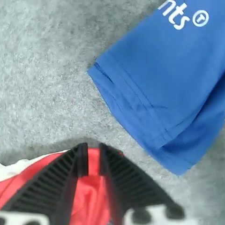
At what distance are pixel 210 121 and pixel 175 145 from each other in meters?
0.043

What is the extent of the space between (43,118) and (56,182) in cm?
17.5

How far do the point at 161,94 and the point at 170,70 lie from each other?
0.025 meters

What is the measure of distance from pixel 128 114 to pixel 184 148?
6.8cm

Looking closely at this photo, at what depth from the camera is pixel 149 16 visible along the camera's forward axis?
8.49 inches

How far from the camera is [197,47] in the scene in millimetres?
212

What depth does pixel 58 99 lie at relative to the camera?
0.820ft

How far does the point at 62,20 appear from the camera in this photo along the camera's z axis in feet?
0.765

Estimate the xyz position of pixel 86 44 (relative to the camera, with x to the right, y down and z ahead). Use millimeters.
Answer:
(-29, -75, 234)

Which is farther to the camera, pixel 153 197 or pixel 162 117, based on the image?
pixel 162 117

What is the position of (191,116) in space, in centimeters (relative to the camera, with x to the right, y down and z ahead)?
(8.2, 0.4, 22.5)

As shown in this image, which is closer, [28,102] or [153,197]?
[153,197]

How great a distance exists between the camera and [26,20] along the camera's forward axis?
239 mm

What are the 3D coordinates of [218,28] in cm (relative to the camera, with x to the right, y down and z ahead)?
(9.9, -7.9, 20.6)

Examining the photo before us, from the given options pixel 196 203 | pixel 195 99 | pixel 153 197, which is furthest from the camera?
pixel 196 203

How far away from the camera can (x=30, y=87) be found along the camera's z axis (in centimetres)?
25.3

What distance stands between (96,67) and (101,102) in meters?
0.041

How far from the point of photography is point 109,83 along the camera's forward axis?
234 millimetres

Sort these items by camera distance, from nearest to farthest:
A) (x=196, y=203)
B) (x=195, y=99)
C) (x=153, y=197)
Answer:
1. (x=153, y=197)
2. (x=195, y=99)
3. (x=196, y=203)

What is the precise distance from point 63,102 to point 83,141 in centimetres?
5.3

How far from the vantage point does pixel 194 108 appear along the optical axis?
0.223 m

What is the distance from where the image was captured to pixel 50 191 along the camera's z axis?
8.8 centimetres

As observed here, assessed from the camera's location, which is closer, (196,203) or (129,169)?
(129,169)
